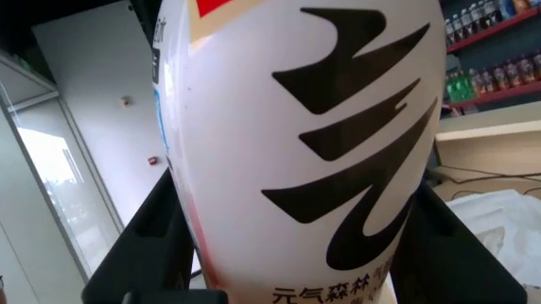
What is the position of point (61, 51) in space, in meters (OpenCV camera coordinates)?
(-2.429, -1.169, 3.552)

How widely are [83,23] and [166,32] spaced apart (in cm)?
439.7

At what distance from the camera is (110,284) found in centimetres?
6.7

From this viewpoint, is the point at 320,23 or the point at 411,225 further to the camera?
the point at 411,225

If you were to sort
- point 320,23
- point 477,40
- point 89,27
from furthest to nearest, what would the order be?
1. point 89,27
2. point 477,40
3. point 320,23

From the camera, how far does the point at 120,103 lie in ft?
12.328

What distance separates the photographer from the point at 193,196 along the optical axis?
0.226 ft

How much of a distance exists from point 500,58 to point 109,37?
390.0cm

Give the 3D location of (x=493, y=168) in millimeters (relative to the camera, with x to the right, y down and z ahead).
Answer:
(567, 43, 802)

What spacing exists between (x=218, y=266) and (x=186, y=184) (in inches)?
0.94

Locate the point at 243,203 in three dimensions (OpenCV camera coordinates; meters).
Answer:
(-0.006, 0.011, 0.066)

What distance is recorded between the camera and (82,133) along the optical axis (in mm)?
3668

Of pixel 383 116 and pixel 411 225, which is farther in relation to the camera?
pixel 411 225

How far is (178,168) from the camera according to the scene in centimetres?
6.9

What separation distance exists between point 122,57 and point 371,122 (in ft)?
13.941

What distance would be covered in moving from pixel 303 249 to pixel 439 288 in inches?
1.23

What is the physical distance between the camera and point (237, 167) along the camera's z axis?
0.204ft

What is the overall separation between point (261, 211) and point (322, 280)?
2.5 centimetres

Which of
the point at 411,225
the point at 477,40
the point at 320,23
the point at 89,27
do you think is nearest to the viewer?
the point at 320,23

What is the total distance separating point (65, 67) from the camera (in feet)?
11.760

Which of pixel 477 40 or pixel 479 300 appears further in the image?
pixel 477 40

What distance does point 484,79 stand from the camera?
7.220 ft

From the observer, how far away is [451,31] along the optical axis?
2.235 m
